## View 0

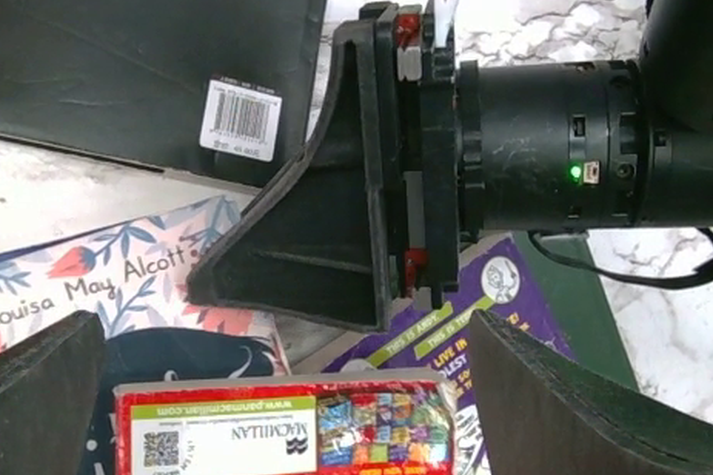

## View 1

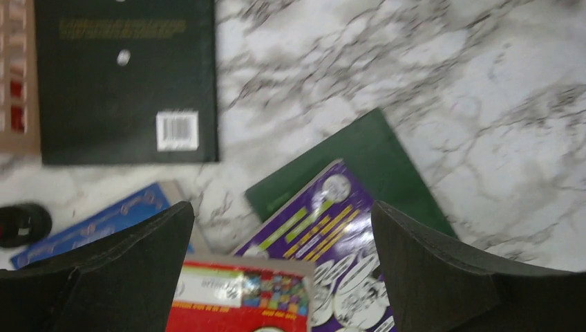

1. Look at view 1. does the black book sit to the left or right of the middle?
left
